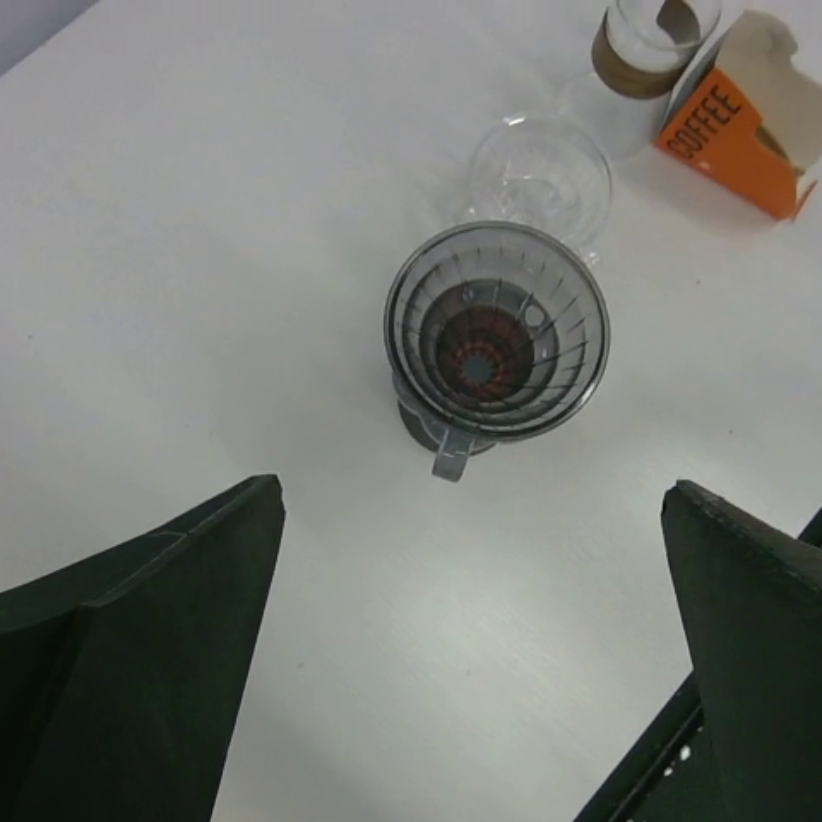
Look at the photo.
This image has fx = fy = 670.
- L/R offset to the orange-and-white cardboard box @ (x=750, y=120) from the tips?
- 19.7 centimeters right.
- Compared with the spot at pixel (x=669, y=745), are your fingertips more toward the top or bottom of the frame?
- Top.
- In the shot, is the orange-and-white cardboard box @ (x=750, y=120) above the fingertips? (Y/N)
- Y.
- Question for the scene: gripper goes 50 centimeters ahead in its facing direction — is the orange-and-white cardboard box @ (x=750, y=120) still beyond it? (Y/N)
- N.
